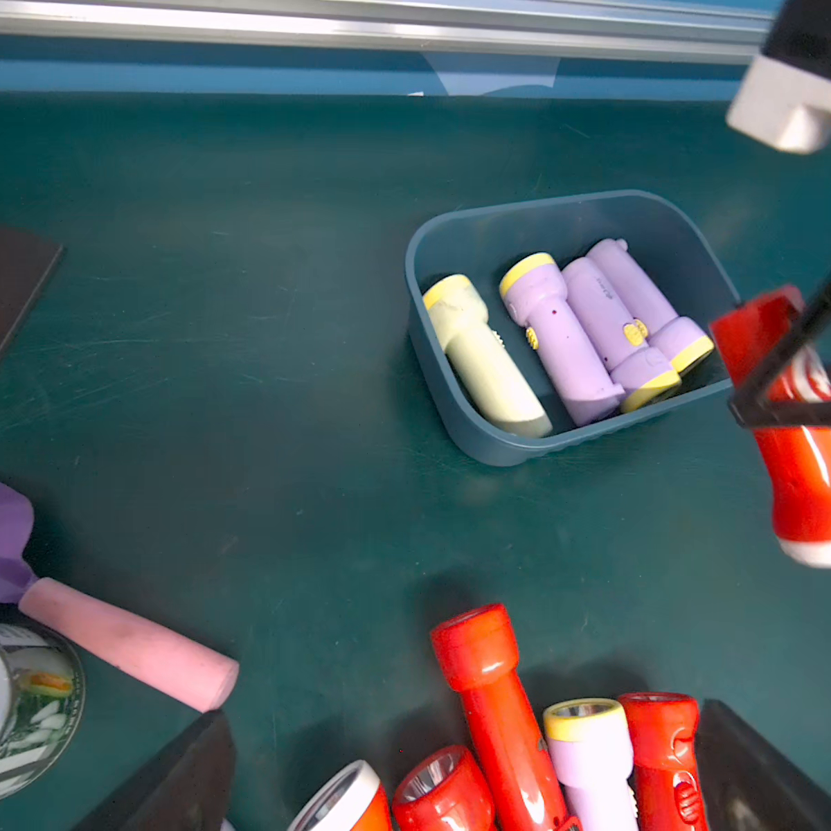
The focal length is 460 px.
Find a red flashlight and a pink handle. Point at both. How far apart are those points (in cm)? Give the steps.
Red flashlight: pixel (476, 647), depth ≈ 24.3 cm
Pink handle: pixel (153, 653), depth ≈ 22.0 cm
Offset in the image plane ≈ 15.5 cm
Depth offset = 24.3 - 22.0 = 2.3 cm
Straight-line distance = √(offset in the image plane² + depth offset²) = √(15.5² + 2.3²) = 15.7 cm
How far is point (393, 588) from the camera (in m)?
0.28
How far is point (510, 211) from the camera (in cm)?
31.6
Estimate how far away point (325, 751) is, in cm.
24.8
